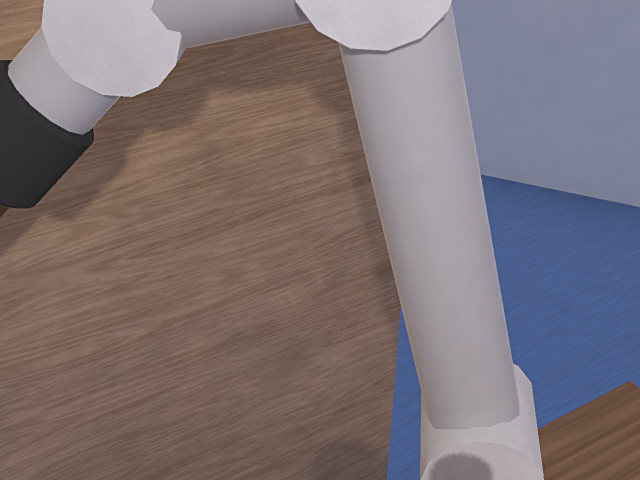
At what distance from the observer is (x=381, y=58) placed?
16.84 inches

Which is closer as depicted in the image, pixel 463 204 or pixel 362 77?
pixel 362 77

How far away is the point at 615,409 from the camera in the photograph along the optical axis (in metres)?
0.77

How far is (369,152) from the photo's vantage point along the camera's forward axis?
467mm

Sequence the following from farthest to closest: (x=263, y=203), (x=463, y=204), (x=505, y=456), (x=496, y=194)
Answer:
(x=496, y=194) → (x=263, y=203) → (x=505, y=456) → (x=463, y=204)

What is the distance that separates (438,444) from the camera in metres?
0.55

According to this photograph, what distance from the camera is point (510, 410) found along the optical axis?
0.55m

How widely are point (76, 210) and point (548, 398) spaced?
4.574 ft

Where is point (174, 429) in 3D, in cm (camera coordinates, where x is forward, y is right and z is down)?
(98.3, -15.0, 19.6)

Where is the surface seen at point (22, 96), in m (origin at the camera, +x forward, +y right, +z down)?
(0.502, -0.157, -0.076)

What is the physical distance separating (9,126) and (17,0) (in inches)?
8.81

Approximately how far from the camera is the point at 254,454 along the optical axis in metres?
1.07

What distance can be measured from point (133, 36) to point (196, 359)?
0.53m

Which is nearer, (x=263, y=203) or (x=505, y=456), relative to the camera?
(x=505, y=456)

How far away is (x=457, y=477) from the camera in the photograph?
546mm

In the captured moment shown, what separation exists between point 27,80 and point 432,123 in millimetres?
216

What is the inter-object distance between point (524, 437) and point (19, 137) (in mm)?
324

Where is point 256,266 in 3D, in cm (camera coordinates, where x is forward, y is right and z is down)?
(94.0, -6.3, 2.6)

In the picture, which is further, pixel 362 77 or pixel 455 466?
pixel 455 466

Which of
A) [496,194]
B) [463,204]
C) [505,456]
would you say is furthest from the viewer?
[496,194]

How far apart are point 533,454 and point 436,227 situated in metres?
0.16

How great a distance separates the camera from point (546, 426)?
0.76 m

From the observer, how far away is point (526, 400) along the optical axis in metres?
0.58
